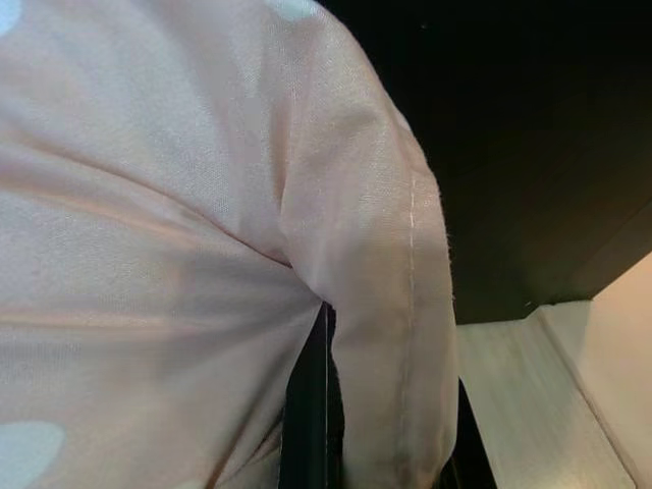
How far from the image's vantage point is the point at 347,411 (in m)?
0.066

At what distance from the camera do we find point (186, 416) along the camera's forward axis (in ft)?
0.291

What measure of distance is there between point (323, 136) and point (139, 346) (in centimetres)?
6.3

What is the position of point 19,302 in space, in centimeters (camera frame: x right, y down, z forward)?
(-6.9, 1.4, 9.2)

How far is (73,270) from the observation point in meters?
0.094

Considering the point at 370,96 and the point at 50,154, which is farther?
the point at 50,154

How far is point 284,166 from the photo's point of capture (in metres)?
0.090

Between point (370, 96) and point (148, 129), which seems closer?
point (370, 96)

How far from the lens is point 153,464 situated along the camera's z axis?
0.083m

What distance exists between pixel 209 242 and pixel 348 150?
0.147 ft

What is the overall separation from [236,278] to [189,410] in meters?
0.031

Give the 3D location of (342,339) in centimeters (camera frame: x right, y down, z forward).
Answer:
(0.3, 1.7, 6.9)

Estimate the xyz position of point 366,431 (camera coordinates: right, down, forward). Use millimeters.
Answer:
(6, 30, 64)

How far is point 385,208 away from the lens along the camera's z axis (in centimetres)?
6.7

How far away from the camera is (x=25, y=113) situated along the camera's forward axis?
0.327 ft

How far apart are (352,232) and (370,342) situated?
1.8 centimetres

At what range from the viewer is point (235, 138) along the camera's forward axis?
9.5 centimetres

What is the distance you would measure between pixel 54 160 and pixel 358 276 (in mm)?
81

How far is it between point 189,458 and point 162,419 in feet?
0.033

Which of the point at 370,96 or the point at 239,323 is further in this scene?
the point at 239,323

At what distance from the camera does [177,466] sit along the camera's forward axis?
0.084 meters
